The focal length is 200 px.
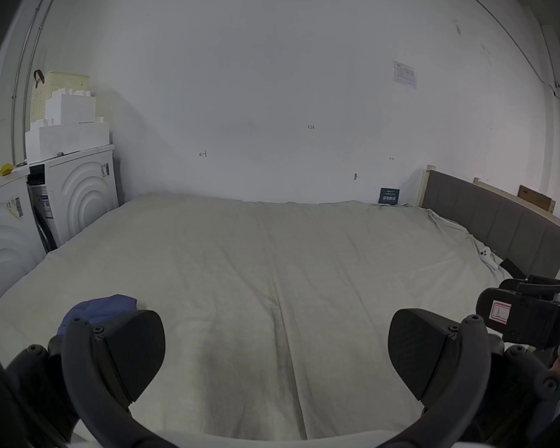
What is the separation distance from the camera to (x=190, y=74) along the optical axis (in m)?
0.916

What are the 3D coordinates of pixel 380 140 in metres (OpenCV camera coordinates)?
(0.683, -0.549, 1.194)

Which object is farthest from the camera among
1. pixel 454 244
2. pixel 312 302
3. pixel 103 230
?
pixel 454 244

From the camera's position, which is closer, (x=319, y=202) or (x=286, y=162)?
(x=286, y=162)

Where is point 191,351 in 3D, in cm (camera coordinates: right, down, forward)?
(-17.0, 25.3, 32.9)

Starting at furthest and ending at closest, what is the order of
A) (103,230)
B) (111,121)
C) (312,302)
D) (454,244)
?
(111,121) > (454,244) > (103,230) > (312,302)

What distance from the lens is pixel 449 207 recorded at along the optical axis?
1.012 m

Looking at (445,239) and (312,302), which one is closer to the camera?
(312,302)

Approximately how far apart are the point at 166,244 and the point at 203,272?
212 millimetres

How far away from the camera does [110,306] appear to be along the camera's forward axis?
1.001 feet

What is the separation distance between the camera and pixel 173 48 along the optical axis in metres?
0.820

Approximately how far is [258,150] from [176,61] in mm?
787

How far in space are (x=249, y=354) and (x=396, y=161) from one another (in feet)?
4.747

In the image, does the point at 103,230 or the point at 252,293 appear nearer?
the point at 252,293

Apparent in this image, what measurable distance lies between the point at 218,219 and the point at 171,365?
663 mm

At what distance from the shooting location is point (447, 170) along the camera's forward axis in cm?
132.0

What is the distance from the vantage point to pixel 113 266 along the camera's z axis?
489 millimetres

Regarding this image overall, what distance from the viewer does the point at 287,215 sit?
100.7 centimetres

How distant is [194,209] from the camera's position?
0.973m

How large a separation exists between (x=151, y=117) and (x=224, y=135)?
0.503 meters

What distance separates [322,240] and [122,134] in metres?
1.384

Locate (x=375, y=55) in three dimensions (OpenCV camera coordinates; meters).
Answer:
(0.645, -1.100, 0.947)

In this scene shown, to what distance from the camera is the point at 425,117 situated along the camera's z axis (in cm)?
113.8
